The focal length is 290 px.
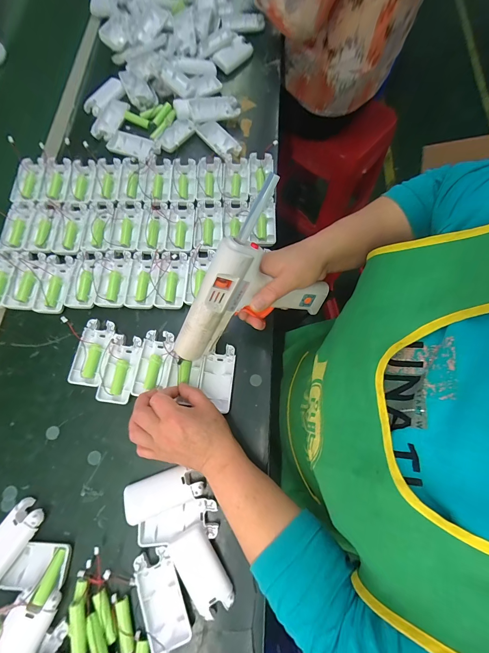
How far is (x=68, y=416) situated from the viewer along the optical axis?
40.8cm

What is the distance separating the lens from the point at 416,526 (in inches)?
8.14

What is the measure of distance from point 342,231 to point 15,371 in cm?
49.3

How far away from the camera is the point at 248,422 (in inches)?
15.98

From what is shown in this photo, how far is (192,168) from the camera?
54.7cm

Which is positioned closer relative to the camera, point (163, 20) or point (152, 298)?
point (152, 298)

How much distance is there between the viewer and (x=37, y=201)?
0.508 meters

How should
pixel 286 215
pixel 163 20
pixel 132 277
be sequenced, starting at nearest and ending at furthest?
pixel 132 277 < pixel 163 20 < pixel 286 215

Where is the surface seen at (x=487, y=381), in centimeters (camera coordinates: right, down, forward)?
(16.2, 3.6, 19.4)

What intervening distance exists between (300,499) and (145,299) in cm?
42.6

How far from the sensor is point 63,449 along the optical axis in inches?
15.60

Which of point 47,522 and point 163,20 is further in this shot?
point 163,20

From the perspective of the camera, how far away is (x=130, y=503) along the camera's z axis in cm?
35.5

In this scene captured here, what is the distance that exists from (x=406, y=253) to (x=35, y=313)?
0.509 meters

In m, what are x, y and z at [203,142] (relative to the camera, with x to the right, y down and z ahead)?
(-0.080, -0.360, 0.571)

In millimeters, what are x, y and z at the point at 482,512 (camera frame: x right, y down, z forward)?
(147, 114, 180)

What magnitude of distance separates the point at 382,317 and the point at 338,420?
0.108 m

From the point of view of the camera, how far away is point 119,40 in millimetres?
626

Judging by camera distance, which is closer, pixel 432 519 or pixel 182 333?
pixel 432 519

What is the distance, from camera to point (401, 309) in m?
0.263

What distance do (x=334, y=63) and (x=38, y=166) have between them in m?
0.788

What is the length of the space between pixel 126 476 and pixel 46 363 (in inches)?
8.00

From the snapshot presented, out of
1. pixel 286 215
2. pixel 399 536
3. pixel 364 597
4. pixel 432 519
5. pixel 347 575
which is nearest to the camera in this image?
pixel 432 519
